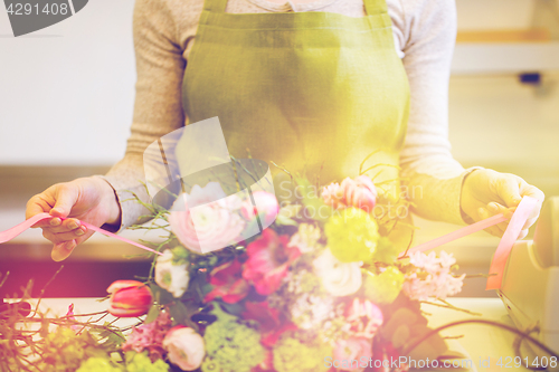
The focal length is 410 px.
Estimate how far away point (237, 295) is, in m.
0.476
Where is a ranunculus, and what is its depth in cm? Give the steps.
Location: (208, 219)
Edge pixels: (171, 228), (239, 212)
Span in pixels = √((239 − 171)² + (228 − 212)²) = 70 px
True span ≈ 8.0 cm
Distance = focal length × true span / span in pixels = 410 × 8.0 / 70 = 46.9 cm
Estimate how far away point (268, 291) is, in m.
0.469
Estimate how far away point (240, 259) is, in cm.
48.3
